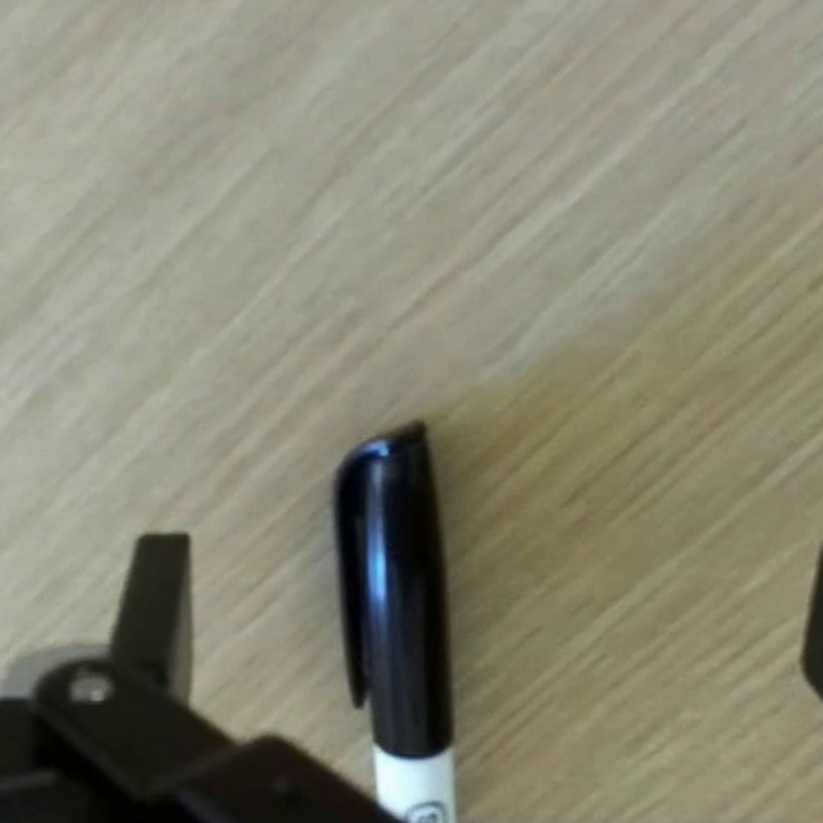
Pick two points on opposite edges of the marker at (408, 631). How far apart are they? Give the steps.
Actual size ~ 1.7 cm
Edge pixels: (344, 637), (446, 629)
Size in the image = sqrt((446 - 344)**2 + (637 - 629)**2) = 102 px
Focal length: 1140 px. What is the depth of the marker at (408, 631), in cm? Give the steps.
Distance = focal length * actual size / size in the image = 1140 * 1.7 / 102 = 19.0 cm
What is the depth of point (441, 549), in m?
0.175
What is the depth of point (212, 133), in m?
0.168
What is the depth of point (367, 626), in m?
0.177
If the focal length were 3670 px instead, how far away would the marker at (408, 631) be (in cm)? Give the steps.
Distance = focal length * actual size / size in the image = 3670 * 1.7 / 102 = 61.2 cm
